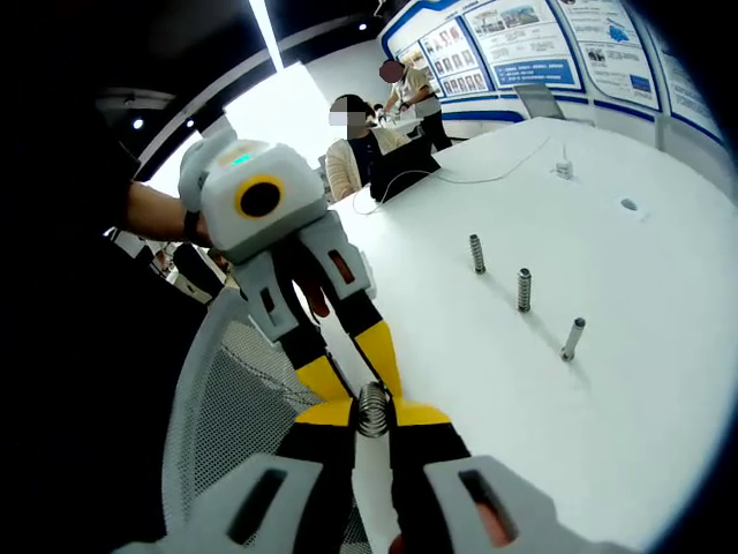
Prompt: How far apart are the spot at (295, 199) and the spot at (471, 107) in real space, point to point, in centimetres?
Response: Roughly 351.6 cm.

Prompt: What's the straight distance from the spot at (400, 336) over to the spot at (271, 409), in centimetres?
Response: Roughly 18.8 cm.

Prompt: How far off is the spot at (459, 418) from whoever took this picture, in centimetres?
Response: Roughly 19.5 cm.

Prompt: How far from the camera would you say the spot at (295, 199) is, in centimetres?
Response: Roughly 12.6 cm.

